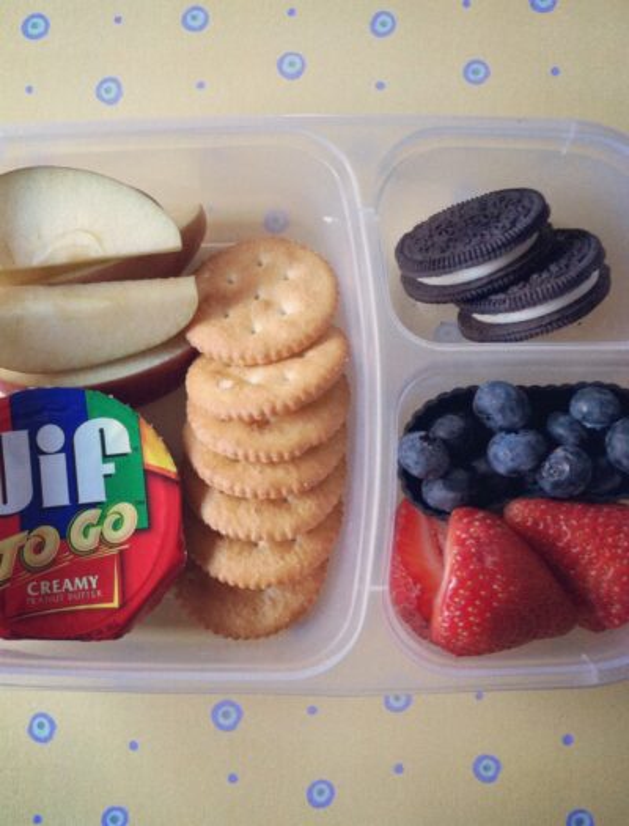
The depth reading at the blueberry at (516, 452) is 396 mm.
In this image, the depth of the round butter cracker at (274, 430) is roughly 406 mm.
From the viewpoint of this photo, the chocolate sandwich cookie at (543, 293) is 406 mm away.
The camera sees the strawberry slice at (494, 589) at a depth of 388 mm.
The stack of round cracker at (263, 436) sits 404 mm from the camera.
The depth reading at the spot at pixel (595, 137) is 428 mm.
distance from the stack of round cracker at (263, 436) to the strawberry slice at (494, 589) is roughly 80 mm
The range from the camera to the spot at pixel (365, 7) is 452 mm.
